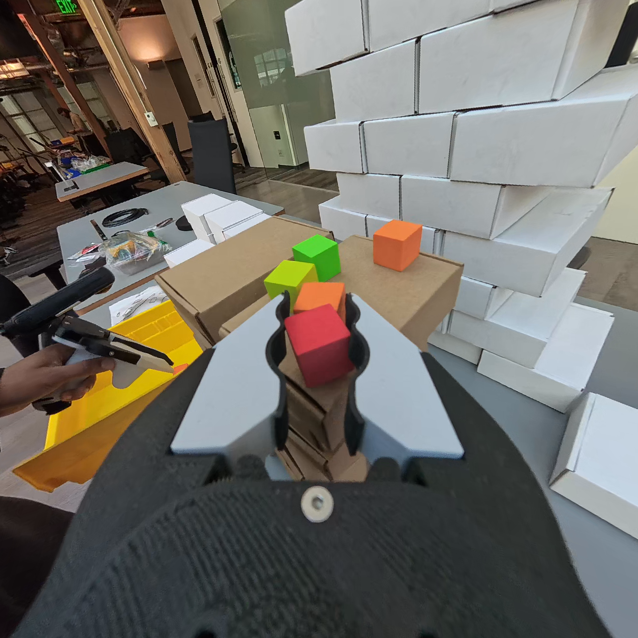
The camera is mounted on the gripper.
what is distance of pixel (283, 415) to the camera
(in meters) -> 0.07 meters.
How far is it from pixel (283, 415) over to pixel (321, 22)? (in meters) -> 0.38 meters.
Identify the one closer to the camera: pixel (214, 22) or pixel (321, 22). -> Pixel (321, 22).
Estimate how far from the lens pixel (122, 66) is. (in meters) -> 2.76 meters.
From the camera's point of view, is pixel (16, 458) or pixel (339, 387) farther away? -> Pixel (16, 458).
What depth would a depth sensor at the camera report for pixel (67, 17)? (in meters) -> 4.80 meters.
